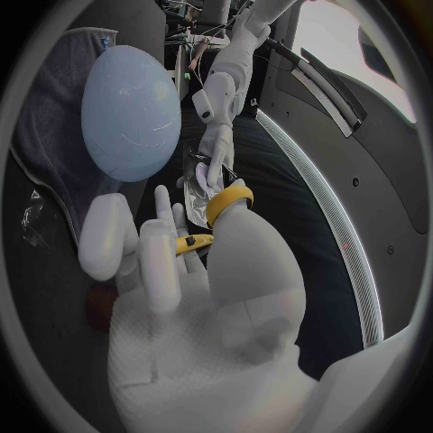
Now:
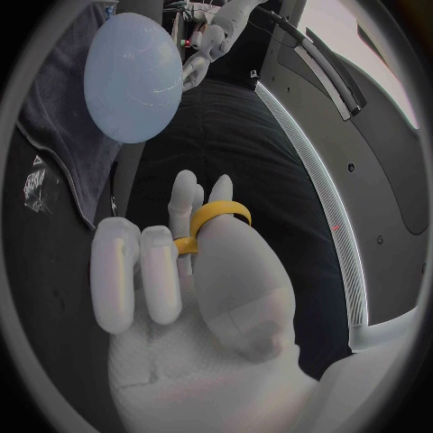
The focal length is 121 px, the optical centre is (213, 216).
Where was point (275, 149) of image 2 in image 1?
[279, 174]
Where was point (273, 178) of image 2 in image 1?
[278, 204]
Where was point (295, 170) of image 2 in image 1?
[300, 193]
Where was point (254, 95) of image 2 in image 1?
[255, 122]
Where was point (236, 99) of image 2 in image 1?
[238, 128]
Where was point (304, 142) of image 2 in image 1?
[306, 163]
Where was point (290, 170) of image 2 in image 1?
[295, 193]
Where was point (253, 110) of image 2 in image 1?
[255, 137]
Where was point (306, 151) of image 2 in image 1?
[309, 172]
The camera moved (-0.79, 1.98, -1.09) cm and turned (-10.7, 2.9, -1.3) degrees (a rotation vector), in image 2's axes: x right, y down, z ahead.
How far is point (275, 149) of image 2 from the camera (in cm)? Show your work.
In image 1: (279, 174)
Lens distortion: too large to triangulate
Depth by eye ~ 127.3 cm
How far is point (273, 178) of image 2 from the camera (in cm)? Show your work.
In image 1: (278, 204)
Lens distortion: too large to triangulate
Depth by eye ~ 104.5 cm
